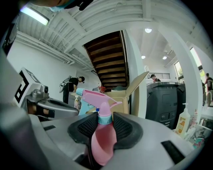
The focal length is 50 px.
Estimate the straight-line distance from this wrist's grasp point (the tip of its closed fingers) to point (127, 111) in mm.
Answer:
342

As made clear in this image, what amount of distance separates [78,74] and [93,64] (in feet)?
4.23

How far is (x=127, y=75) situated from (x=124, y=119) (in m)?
2.40

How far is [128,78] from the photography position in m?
2.24

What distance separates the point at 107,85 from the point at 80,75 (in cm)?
163.1

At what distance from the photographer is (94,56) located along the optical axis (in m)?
1.60

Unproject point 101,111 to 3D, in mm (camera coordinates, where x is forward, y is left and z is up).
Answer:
(89, 9, -47)

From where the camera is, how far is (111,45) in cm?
128.9

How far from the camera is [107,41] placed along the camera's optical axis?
1167 millimetres

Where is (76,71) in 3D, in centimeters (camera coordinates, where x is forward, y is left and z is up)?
(241.4, 161.1, 80.8)

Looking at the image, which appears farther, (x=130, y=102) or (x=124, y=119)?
(x=130, y=102)

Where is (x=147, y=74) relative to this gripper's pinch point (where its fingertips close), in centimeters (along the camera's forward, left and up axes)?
(17.6, -28.0, 13.2)

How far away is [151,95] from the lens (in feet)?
1.89

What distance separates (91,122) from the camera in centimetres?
7.4

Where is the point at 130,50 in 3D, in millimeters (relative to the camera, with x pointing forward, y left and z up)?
(812, -482, 721)

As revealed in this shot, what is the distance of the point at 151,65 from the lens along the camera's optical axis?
3.82 m

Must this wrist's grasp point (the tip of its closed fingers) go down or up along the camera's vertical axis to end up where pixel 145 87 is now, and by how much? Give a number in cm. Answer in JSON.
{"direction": "up", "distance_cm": 3.8}

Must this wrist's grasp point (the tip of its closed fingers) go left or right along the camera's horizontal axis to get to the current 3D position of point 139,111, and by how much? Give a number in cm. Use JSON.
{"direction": "right", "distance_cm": 38.2}

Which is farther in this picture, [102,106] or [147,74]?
[147,74]

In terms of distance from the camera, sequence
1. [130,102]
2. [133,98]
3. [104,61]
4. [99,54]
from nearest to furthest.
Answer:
1. [133,98]
2. [130,102]
3. [99,54]
4. [104,61]

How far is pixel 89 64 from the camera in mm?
2402

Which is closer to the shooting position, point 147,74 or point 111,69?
point 147,74

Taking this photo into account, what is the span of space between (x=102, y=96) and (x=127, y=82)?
2.29m

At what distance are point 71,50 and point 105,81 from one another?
1.95 metres

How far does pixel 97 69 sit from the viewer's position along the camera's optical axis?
2016mm

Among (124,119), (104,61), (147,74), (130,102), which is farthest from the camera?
(104,61)

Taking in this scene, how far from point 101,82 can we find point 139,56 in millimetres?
2028
